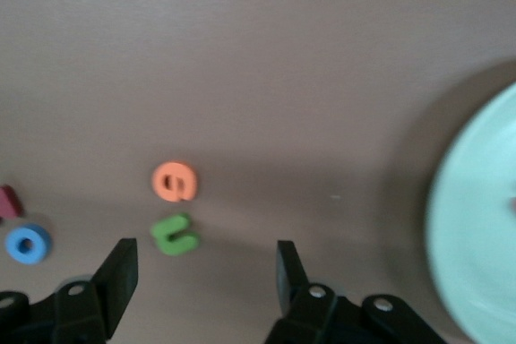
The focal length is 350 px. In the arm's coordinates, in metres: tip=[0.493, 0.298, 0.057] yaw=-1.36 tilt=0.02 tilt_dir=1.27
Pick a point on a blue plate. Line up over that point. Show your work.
Blue plate: pixel (471, 223)
Where the gripper would land: (215, 210)
Gap right in the image ≈ 0.162 m
Gap up in the image ≈ -0.007 m
Image right, in the arm's axes = (cos(yaw), sin(yaw)) = (cos(-1.36), sin(-1.36)) = (0.209, -0.978)
Image up, in the arm's axes = (-sin(yaw), cos(yaw)) = (0.978, 0.209)
Move = gap right × image right + gap up × image up = 0.162 × (0.209, -0.978) + (-0.007) × (0.978, 0.209) = (0.027, -0.160) m
Goal = tip + move = (0.493, 0.298) + (0.027, -0.160) = (0.520, 0.138) m
Length of the move = √(0.027² + (-0.160)²) = 0.162 m
Lined up already (within 0.02 m)? 0.162 ≥ 0.02, so no
